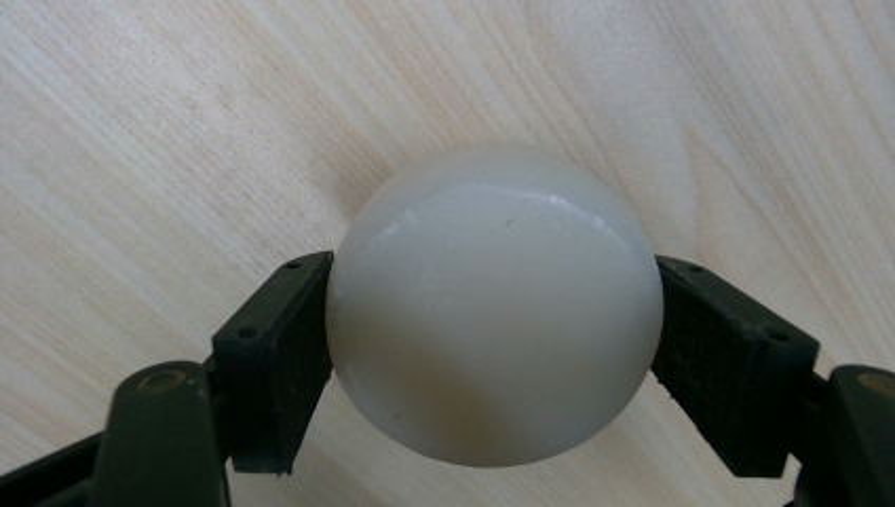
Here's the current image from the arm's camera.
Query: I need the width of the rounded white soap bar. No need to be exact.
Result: 0.06 m
